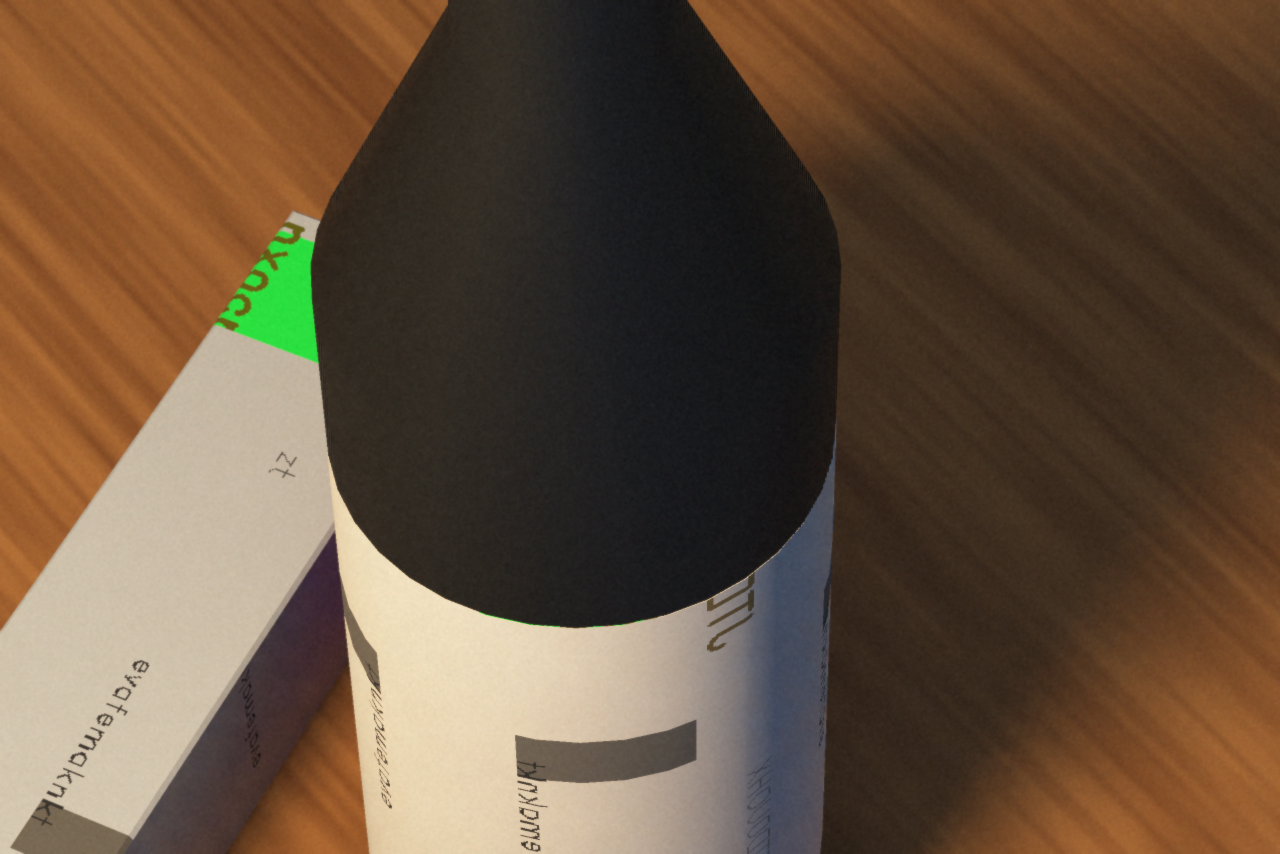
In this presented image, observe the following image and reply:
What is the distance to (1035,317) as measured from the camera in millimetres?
897

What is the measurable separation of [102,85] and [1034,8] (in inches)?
7.50

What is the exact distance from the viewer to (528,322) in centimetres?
62.8

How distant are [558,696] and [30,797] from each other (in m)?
0.137

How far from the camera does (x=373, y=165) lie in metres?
0.643

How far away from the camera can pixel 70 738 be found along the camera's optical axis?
0.788 metres

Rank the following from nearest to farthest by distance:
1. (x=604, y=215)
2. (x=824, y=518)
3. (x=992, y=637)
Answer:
(x=604, y=215), (x=824, y=518), (x=992, y=637)

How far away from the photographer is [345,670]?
0.847 meters

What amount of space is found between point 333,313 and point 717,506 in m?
0.061

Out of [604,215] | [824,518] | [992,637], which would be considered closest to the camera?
[604,215]

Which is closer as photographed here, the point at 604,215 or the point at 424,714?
the point at 604,215

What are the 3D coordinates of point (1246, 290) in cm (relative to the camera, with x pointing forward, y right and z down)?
(90.0, 11.8, -2.7)

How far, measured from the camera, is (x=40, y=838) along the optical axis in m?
0.776

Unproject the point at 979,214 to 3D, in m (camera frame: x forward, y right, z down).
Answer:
(0.913, 0.067, -0.042)

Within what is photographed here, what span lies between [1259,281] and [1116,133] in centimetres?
4.6

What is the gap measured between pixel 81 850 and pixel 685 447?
180 millimetres

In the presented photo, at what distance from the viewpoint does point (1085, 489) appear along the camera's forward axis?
87.0 centimetres

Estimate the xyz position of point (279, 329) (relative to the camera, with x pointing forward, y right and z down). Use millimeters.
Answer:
(844, -66, -18)

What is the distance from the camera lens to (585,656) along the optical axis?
26.49 inches

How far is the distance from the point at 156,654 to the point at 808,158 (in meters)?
0.194

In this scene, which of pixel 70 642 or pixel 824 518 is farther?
pixel 70 642

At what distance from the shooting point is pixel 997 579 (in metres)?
0.858
